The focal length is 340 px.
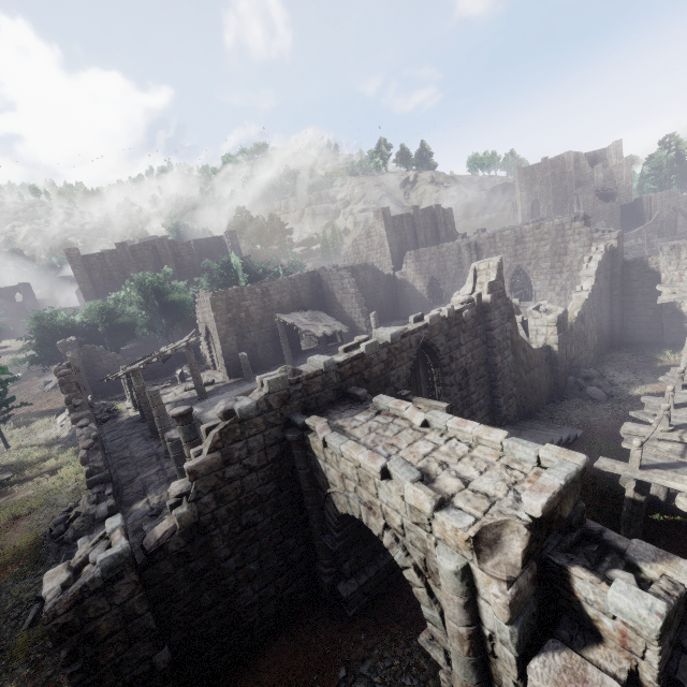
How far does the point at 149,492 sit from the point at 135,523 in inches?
71.2

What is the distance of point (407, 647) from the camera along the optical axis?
7582 millimetres

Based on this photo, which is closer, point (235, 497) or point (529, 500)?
point (529, 500)

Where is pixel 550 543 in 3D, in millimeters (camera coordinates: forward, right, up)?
(4594, 2763, -2677)

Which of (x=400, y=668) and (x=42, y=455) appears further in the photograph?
(x=42, y=455)

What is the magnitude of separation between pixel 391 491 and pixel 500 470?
5.66ft

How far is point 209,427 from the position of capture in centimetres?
778

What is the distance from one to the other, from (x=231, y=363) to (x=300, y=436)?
67.9ft

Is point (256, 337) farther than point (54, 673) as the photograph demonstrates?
Yes

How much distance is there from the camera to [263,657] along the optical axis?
7949mm

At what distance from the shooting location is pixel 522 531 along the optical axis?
14.0 feet

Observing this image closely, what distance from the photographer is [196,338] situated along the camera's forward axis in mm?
22875

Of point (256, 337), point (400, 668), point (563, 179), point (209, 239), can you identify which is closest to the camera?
point (400, 668)

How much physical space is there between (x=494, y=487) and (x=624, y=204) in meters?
89.2

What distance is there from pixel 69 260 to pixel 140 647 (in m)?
45.1

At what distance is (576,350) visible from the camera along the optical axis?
19312 mm

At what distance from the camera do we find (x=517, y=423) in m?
14.9

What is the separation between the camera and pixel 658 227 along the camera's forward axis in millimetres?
55875

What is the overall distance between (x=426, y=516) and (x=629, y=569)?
261cm

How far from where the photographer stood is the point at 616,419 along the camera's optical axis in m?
14.9

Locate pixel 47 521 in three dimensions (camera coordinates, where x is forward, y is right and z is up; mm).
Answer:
(14328, -12336, -7410)

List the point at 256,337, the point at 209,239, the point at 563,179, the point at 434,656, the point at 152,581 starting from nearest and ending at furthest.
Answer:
the point at 434,656, the point at 152,581, the point at 256,337, the point at 209,239, the point at 563,179

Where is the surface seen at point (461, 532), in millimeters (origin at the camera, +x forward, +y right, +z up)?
(4422, 1513, -2439)
